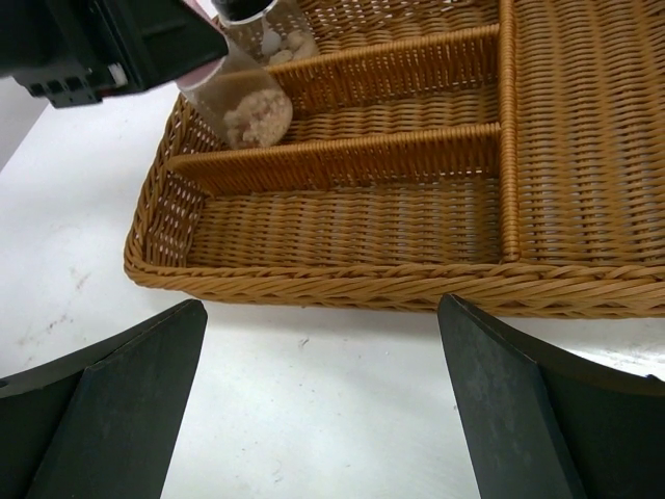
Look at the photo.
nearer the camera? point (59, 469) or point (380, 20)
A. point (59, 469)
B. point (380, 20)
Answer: A. point (59, 469)
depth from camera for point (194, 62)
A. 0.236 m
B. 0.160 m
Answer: A. 0.236 m
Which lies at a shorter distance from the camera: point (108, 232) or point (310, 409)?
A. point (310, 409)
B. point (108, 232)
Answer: A. point (310, 409)
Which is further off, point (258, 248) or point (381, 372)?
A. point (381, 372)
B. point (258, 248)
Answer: B. point (258, 248)
